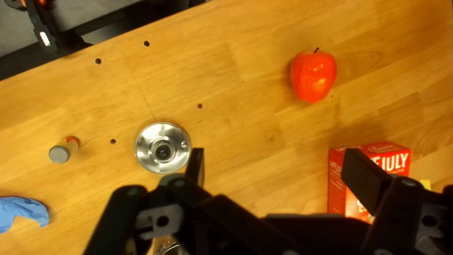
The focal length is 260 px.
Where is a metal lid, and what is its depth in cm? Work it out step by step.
Pixel: (58, 151)
Endpoints: (59, 145), (59, 163)
Size in pixels = 163 - 145 = 18 px
Physical size: about 2.6 cm
Depth = focal length * physical size / size in pixels = 260 * 2.6 / 18 = 37.6 cm
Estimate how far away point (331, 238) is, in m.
0.085
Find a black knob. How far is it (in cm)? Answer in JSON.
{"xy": [162, 151], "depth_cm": 44.7}
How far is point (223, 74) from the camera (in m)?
0.451
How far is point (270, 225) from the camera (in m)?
0.082
